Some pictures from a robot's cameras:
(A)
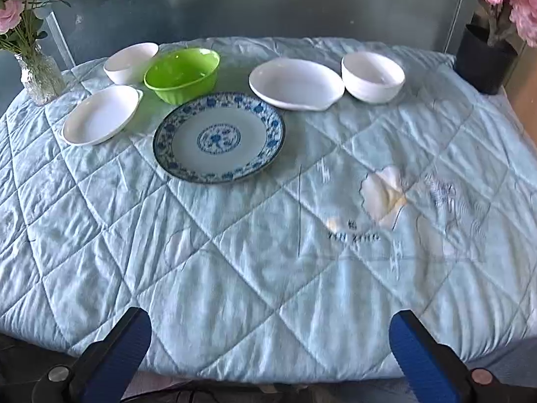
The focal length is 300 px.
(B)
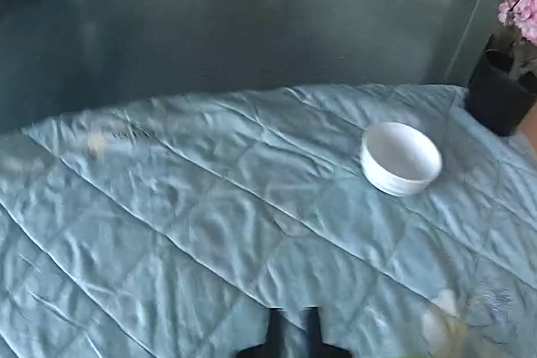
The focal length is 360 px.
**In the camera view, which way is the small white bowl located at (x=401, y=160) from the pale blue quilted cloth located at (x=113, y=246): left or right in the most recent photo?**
right

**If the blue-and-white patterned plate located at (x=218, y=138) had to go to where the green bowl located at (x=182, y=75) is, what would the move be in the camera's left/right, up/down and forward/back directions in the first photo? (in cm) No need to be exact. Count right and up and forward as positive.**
[-8, +14, +7]

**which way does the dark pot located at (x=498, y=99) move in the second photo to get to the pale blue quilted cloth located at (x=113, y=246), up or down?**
down

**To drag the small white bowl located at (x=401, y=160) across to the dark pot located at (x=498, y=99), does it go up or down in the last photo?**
up

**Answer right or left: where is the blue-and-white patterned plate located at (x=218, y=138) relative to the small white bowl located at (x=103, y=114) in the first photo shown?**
right

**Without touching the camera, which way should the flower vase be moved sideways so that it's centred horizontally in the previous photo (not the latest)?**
right

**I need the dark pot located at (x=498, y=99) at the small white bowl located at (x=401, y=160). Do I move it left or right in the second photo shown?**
left

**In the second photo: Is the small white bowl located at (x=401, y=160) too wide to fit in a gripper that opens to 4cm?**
Yes

